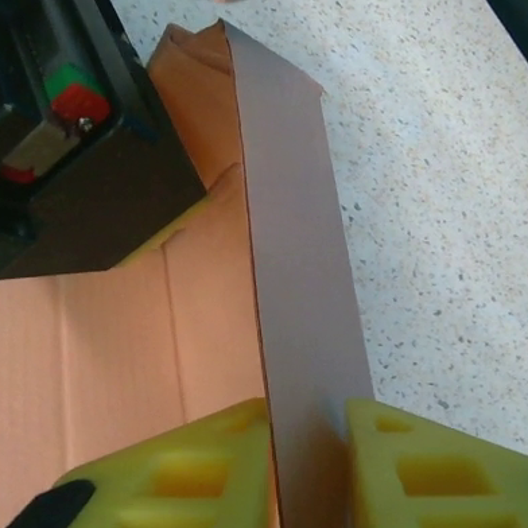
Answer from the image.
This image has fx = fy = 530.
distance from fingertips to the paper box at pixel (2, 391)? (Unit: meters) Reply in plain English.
The paper box at pixel (2, 391) lies roughly 0.117 m from the fingertips.
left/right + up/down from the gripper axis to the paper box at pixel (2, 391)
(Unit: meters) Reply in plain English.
Aligning the claw with the paper box at pixel (2, 391) in the gripper's frame takes 0.094 m left and 0.044 m down.
